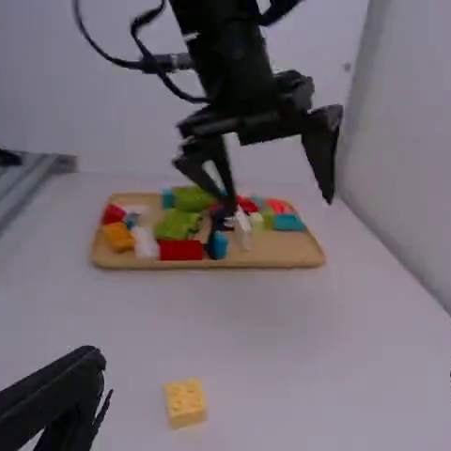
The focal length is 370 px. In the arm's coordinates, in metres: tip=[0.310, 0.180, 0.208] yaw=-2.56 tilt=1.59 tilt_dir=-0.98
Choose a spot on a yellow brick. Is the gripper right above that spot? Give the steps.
Yellow brick: pixel (185, 403)
Where the gripper would land: below the picture
Gap right in the picture ≈ -0.052 m
Gap up in the picture ≈ 0.169 m
Picture right, in the arm's axes = (cos(yaw), sin(yaw)) = (cos(-2.56), sin(-2.56)) = (-0.836, -0.549)
Picture up, in the arm's axes = (-sin(yaw), cos(yaw)) = (0.549, -0.836)
Move = gap right * picture right + gap up * picture up = -0.052 * (-0.836, -0.549) + 0.169 * (0.549, -0.836) = (0.136, -0.113) m
Target = tip + move = (0.310, 0.180) + (0.136, -0.113) = (0.446, 0.067) m
Length of the move = sqrt(0.136^2 + (-0.113)^2) = 0.177 m
Lined up (within 0.02 m)? 0.177 >= 0.02, so no
